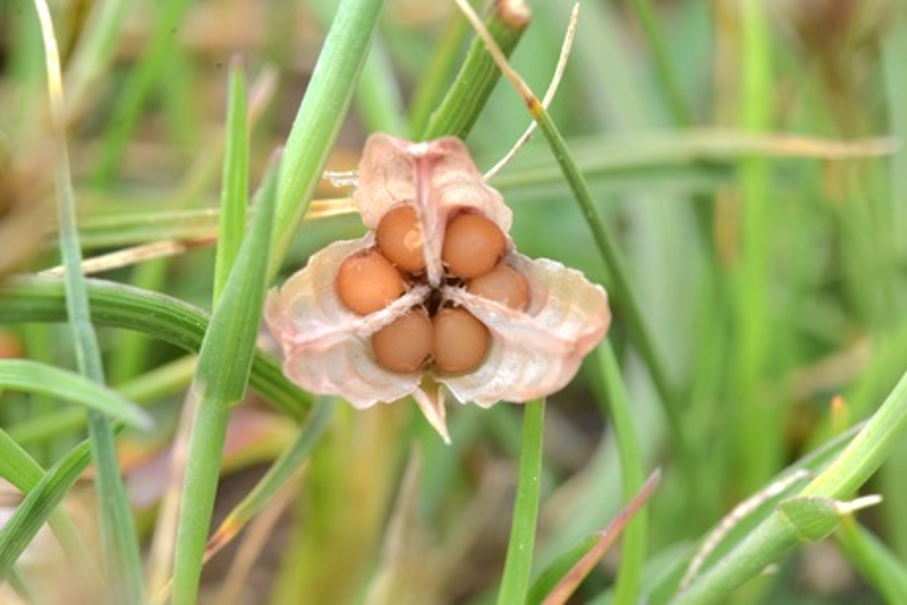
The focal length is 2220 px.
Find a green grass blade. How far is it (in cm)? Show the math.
Position in the image: (618, 276)
Edges: (539, 103), (689, 450)
Size in the image = sqrt((689 - 539)**2 + (450 - 103)**2) = 378 px
Real size ~ 1.5 cm
Depth = focal length * real size / size in the image = 2220 * 1.5 / 378 = 8.8 cm
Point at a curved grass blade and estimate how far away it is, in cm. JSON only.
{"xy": [233, 180], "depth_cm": 6.8}
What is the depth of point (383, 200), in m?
0.069
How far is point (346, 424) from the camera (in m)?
0.093
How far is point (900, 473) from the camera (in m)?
0.106
